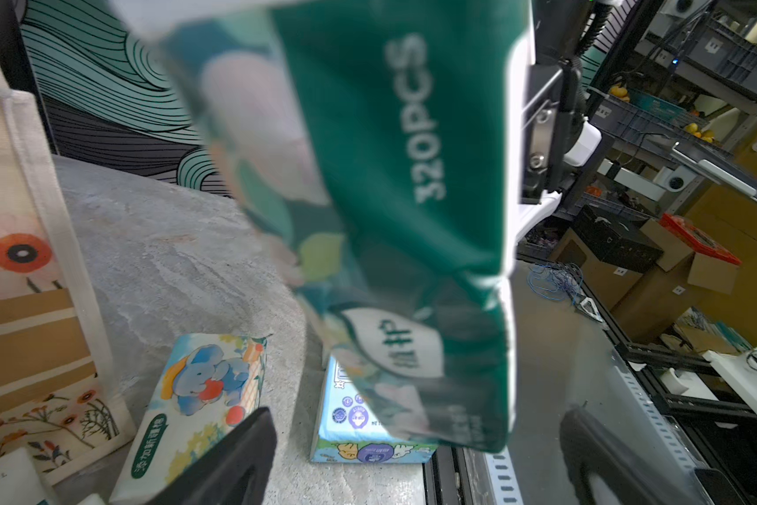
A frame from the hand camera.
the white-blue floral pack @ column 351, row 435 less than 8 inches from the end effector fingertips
no
